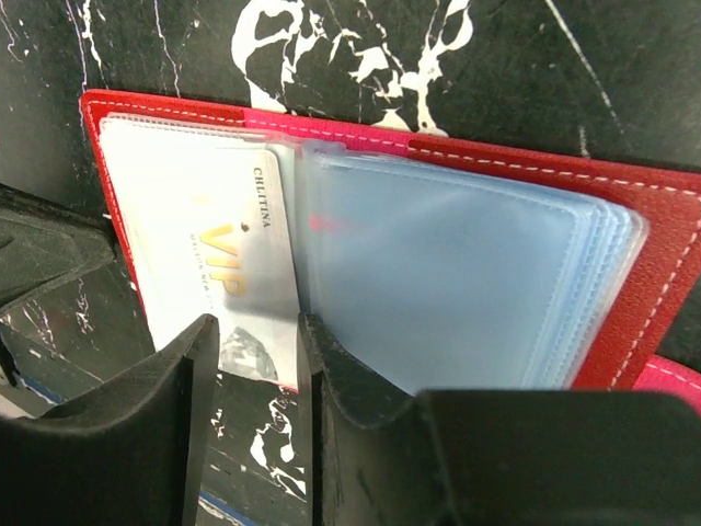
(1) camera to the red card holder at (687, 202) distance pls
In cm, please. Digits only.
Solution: 8.6
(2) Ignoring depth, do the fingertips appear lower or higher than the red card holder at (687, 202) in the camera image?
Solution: lower
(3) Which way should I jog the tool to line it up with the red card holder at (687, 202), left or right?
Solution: right
